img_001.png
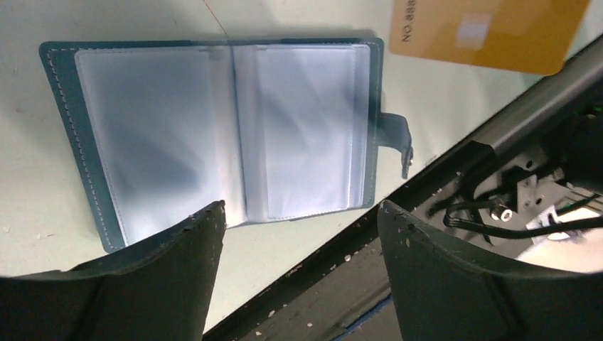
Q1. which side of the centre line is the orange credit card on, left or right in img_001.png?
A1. Right

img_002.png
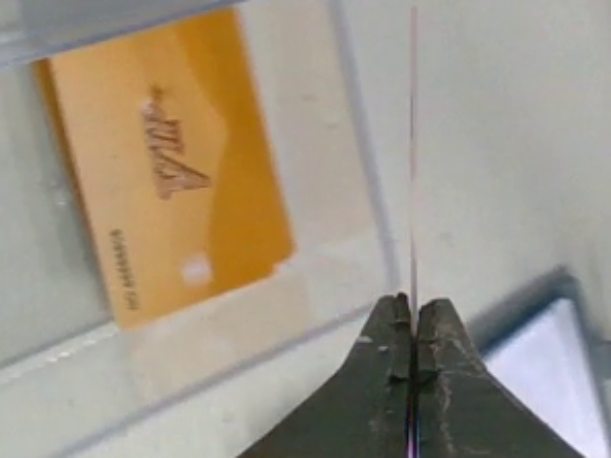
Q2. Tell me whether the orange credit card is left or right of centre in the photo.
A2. Left

